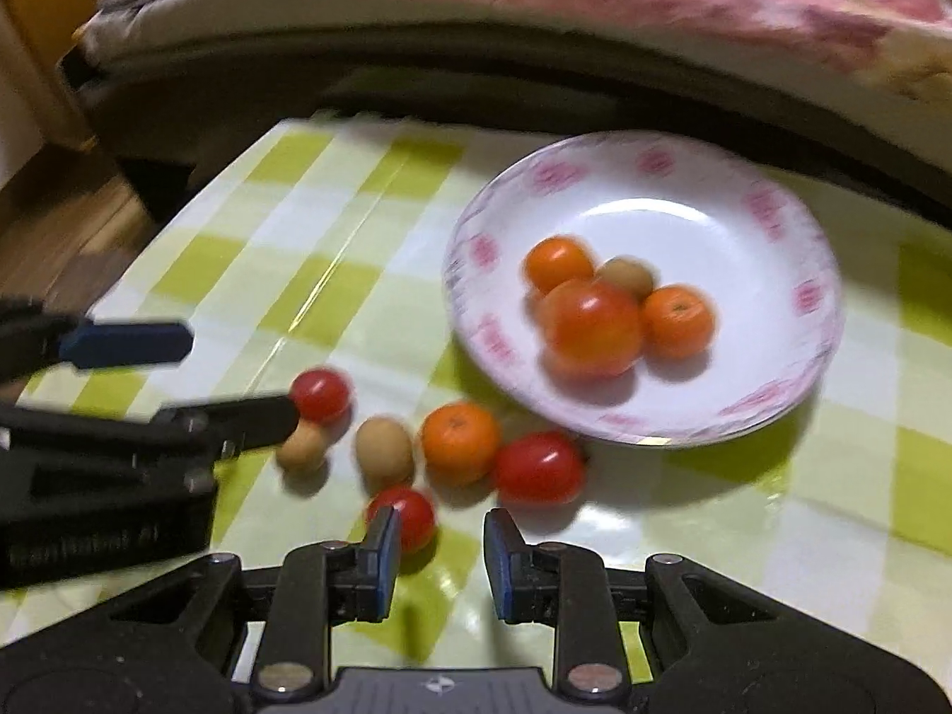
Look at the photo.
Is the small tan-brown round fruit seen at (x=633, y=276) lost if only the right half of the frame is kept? no
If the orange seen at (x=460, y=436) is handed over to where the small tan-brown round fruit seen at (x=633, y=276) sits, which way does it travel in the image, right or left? right
